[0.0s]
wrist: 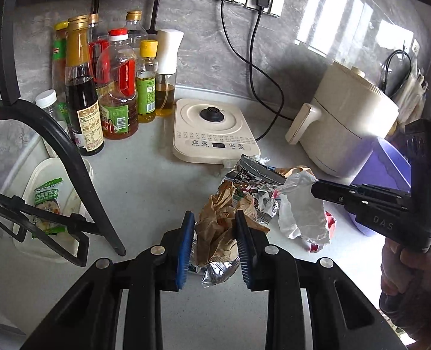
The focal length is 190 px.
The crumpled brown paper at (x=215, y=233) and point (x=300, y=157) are three hundred eighty-one millimetres apart.
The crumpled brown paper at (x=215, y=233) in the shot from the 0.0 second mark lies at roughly one hundred thirty-one millimetres from the camera.
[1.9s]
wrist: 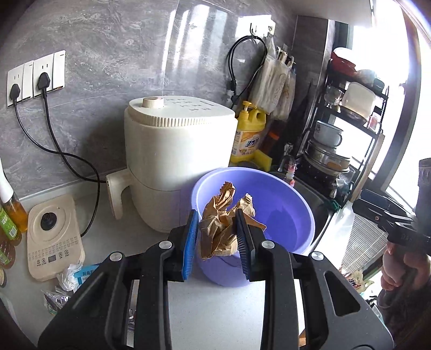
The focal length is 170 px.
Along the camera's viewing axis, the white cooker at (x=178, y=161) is two hundred forty-four millimetres out.
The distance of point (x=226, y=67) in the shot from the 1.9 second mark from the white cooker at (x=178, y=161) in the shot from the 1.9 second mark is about three hundred ninety-nine millimetres.
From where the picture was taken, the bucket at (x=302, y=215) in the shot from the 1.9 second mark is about two hundred forty-five millimetres away.
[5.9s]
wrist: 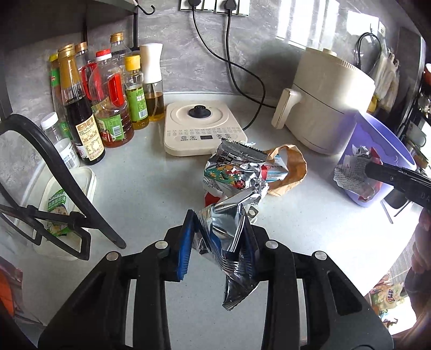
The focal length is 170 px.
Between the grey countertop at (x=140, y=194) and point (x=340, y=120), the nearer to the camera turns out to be the grey countertop at (x=140, y=194).
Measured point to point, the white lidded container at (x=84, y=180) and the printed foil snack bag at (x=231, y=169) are two hundred fifty-seven millimetres apart.
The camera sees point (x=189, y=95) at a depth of four hundred forty-three millimetres.
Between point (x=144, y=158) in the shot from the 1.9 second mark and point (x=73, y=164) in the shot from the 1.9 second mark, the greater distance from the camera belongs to point (x=73, y=164) in the shot from the 1.9 second mark.
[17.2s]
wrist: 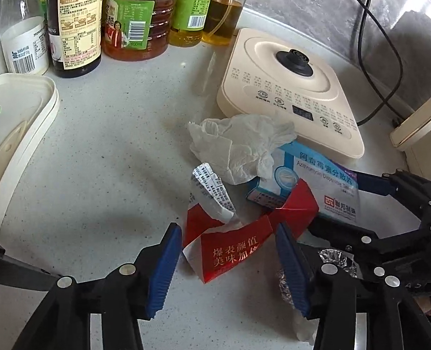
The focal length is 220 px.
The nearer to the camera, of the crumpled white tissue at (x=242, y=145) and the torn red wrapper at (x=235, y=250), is the torn red wrapper.
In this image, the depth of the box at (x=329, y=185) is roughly one hundred sixty-five millimetres.
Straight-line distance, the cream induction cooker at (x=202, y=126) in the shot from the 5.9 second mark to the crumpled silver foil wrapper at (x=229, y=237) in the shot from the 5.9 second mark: two hundred ninety-seven millimetres.
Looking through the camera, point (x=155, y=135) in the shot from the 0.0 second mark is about three hundred sixty-seven millimetres away.
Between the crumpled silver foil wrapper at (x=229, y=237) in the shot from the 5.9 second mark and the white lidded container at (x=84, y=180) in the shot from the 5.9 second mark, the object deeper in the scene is the white lidded container.
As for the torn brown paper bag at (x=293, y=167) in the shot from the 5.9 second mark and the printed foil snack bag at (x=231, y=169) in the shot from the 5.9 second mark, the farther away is the torn brown paper bag.
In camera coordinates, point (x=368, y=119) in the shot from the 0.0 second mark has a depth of two hundred seventy-seven millimetres.
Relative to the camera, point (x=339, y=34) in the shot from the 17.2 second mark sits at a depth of two hundred seventy-eight millimetres.
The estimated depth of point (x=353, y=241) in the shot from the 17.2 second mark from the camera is one hundred twenty millimetres.
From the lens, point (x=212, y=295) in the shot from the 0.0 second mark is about one hundred ninety-two millimetres away.
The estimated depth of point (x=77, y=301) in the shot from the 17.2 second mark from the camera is fifty-nine millimetres.
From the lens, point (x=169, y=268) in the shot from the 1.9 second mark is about sixty-five millimetres away.
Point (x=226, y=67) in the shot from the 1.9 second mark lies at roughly four hundred fifty-nine millimetres from the camera.
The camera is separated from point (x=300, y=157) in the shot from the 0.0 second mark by four hundred thirty-three millimetres.
